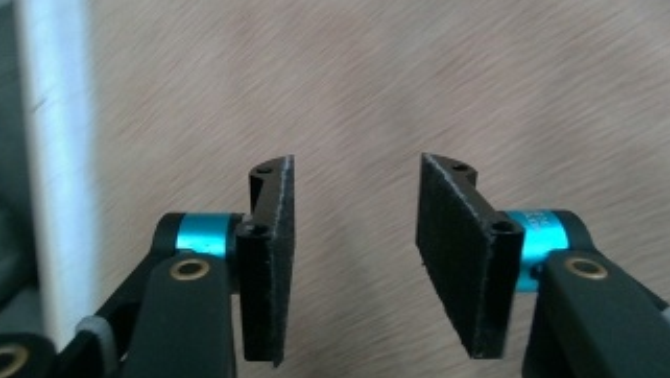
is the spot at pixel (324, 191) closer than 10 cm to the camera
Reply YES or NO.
NO
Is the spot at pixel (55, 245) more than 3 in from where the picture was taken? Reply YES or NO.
YES
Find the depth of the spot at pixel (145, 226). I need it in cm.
~15.6 cm
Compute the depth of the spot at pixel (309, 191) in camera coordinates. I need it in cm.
~16.1 cm
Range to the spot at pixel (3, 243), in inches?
~11.3 in
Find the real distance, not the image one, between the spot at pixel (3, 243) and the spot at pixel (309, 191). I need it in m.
~0.246 m
